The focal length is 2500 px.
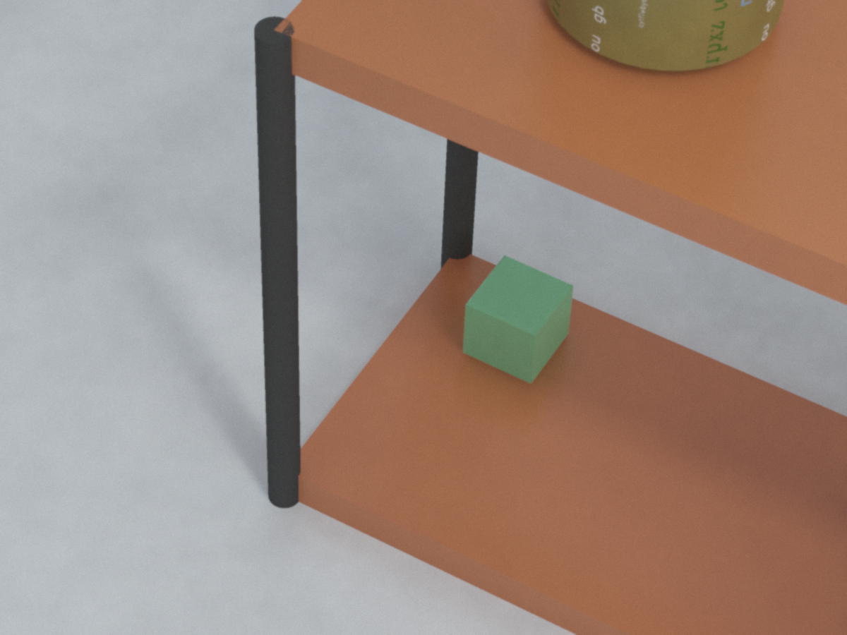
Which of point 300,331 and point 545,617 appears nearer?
point 545,617

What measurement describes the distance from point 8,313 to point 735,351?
33.8 cm

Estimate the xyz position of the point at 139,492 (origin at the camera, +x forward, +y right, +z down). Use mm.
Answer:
(1095, -124, 77)

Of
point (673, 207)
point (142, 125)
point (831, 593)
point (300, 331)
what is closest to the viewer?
point (673, 207)

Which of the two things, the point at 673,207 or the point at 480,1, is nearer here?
the point at 673,207

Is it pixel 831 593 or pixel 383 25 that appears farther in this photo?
pixel 831 593

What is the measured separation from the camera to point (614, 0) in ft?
2.822

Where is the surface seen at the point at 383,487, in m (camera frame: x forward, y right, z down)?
(1.078, -0.017, 0.073)

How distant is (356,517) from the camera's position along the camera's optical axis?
107.9cm

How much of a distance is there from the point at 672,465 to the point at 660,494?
0.058 feet

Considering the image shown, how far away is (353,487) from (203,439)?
0.080 m

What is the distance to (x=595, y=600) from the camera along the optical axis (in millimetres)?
1042

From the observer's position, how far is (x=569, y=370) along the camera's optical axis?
1126mm

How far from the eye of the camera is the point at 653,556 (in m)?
1.058

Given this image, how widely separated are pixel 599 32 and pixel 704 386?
286 mm

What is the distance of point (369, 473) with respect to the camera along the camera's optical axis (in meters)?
1.083

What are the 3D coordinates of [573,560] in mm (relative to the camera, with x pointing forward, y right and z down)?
(1055, 63, 102)

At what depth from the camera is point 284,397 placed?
1.036 m

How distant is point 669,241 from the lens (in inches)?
47.44

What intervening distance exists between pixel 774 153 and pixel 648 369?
0.280 meters

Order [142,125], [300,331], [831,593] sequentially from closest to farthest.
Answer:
[831,593], [300,331], [142,125]

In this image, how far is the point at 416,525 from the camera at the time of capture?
106.5 centimetres

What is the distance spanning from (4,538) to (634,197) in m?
0.362
